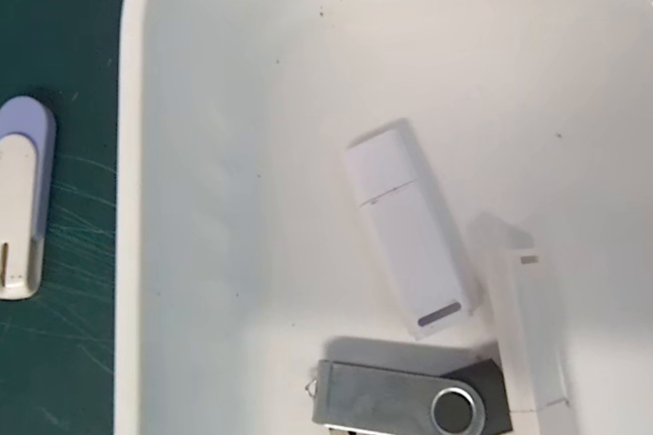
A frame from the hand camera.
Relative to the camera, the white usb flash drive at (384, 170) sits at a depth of 21.1 centimeters.
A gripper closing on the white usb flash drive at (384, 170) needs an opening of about 2.2 centimeters.
